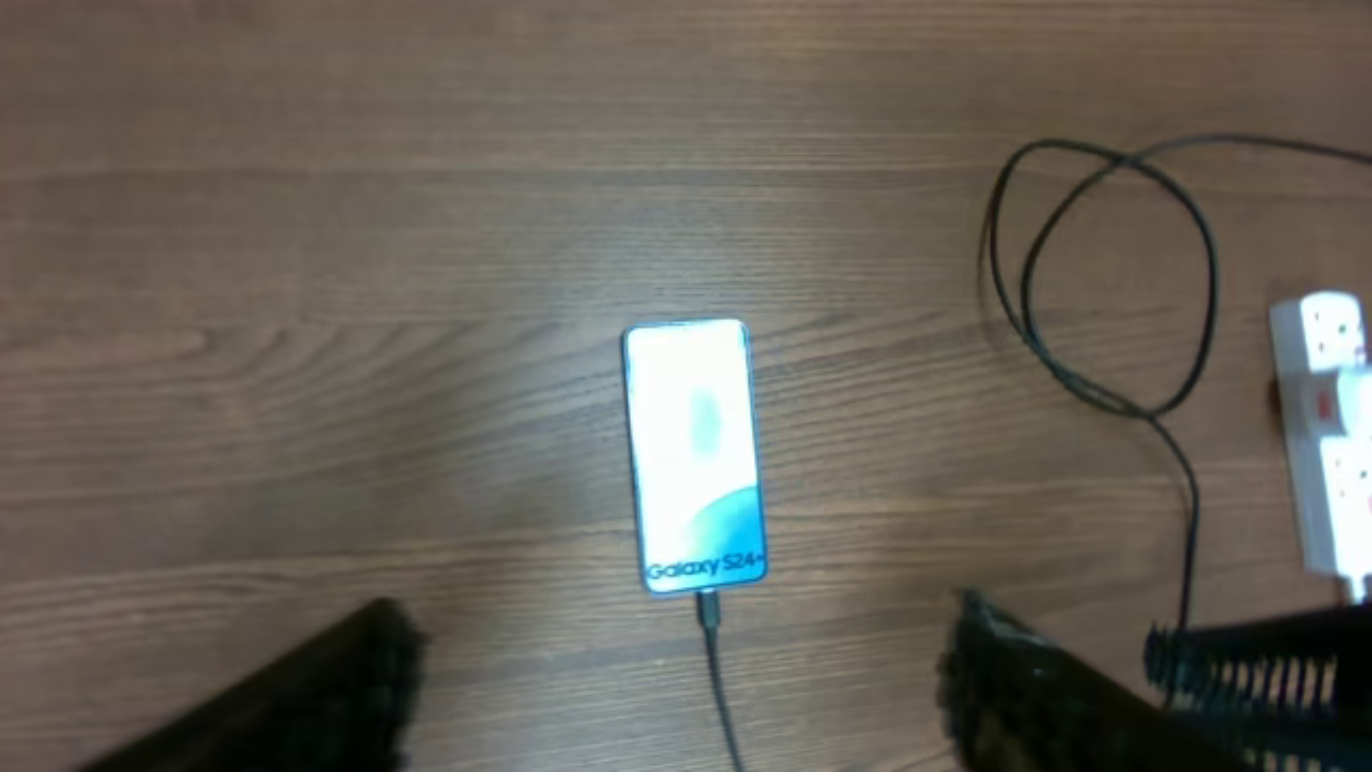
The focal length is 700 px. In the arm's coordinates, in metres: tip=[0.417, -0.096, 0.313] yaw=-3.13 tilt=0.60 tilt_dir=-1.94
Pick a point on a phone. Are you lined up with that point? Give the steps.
Phone: at (689, 372)
Going straight down, the gripper lands at: (548, 496)
Offset right in the image: about 0.079 m
Offset up in the image: about 0.074 m
Image right, in the arm's axes = (cos(yaw), sin(yaw)) = (cos(-3.13), sin(-3.13)) = (-1.000, -0.012)
Image up, in the arm's axes = (-sin(yaw), cos(yaw)) = (0.012, -1.000)
Move = offset right * image right + offset up * image up = 0.079 * (-1.000, -0.012) + 0.074 * (0.012, -1.000) = (-0.078, -0.075) m
New position = tip + move = (0.417, -0.096) + (-0.078, -0.075) = (0.339, -0.171) m
Distance to move = sqrt((-0.078)^2 + (-0.075)^2) = 0.108 m
Lined up (within 0.02 m)? 0.108 >= 0.02, so no
